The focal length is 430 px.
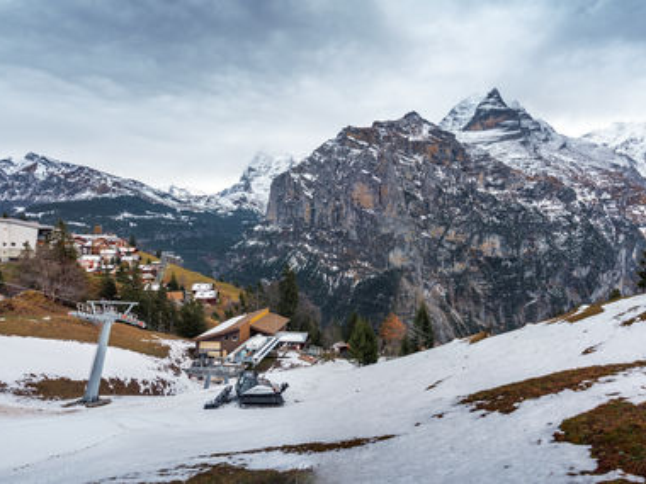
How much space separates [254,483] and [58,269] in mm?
73344

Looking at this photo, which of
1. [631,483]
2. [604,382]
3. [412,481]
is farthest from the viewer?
[604,382]

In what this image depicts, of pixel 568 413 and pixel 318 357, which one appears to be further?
pixel 318 357

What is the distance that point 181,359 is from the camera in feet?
176

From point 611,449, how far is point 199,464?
9237 mm

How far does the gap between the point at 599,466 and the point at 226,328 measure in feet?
211

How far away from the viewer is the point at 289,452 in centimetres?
1191

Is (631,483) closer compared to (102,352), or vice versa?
(631,483)

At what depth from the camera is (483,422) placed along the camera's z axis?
1217 cm

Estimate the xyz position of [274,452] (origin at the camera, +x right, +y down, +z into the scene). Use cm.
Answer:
(-148, 604, 1214)

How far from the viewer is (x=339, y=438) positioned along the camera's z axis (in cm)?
1342

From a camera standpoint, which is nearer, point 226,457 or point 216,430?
point 226,457

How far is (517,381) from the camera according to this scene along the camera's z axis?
18.0m

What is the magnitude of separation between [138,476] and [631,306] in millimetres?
27294

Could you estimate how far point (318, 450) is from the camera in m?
11.8

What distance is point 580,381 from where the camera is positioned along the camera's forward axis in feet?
46.6

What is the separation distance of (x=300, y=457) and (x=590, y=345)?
16.0 m

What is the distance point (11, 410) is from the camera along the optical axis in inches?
947

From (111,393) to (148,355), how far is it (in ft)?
42.0

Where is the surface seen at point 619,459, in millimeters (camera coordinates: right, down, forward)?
(4723, 3553, 7806)

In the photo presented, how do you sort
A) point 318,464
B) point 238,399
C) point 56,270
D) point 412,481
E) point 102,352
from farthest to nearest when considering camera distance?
point 56,270 → point 102,352 → point 238,399 → point 318,464 → point 412,481

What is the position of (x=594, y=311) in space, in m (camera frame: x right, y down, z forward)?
(16.24, 4.29, 29.15)

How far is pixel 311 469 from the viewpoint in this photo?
10261 mm
